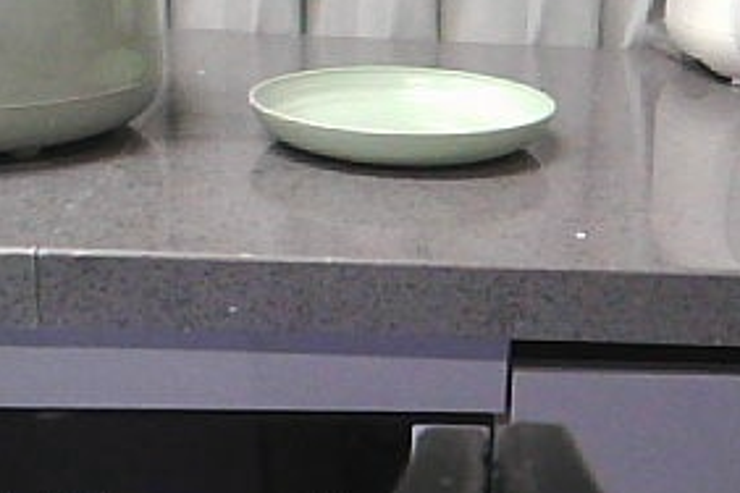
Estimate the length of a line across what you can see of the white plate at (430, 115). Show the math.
Physical size: about 18.8 cm
Opposite edges: (258, 115), (552, 115)
Size in pixels = 552 - 258 = 294 px
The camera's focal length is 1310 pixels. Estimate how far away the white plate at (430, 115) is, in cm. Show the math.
Distance from the camera = focal length * physical size / size in pixels = 1310 * 18.8 / 294 = 83.8 cm
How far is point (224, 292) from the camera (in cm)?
62.3
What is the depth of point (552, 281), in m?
0.636
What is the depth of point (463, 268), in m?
0.630
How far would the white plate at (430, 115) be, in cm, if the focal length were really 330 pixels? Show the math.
Distance from the camera = focal length * physical size / size in pixels = 330 * 18.8 / 294 = 21.1 cm
